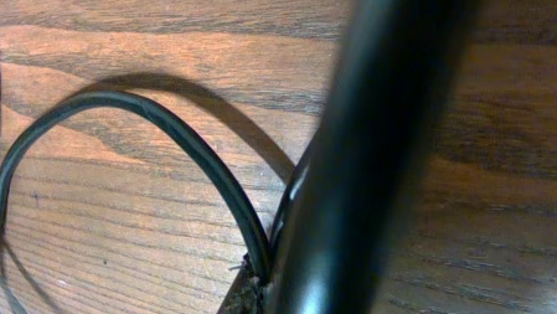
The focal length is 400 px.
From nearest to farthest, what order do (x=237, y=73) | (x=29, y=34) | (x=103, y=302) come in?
(x=237, y=73), (x=29, y=34), (x=103, y=302)

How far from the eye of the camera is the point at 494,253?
0.238 feet

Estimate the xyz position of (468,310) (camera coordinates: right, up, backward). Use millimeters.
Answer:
(36, -29, -78)

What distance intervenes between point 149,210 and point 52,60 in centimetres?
5.3

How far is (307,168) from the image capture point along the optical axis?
0.083 m

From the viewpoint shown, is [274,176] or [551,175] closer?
[551,175]

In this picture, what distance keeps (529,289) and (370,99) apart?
43mm

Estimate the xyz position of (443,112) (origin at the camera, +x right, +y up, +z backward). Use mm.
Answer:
(27, 7, -68)

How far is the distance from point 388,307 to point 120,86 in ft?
0.277

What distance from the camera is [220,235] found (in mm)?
104

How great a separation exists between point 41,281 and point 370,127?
15.4cm

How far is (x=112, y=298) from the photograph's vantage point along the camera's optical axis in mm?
137

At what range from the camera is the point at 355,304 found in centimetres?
8.1

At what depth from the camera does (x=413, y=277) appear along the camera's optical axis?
3.20 inches

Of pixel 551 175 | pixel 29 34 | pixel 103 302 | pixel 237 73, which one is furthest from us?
pixel 103 302

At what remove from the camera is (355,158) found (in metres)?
0.072

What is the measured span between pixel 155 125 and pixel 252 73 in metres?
0.034

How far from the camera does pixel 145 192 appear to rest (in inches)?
4.44

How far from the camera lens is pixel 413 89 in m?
0.066

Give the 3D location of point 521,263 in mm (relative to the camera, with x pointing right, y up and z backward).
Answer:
(42, -18, -71)

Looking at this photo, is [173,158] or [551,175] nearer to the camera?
[551,175]

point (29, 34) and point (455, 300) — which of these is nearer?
point (455, 300)
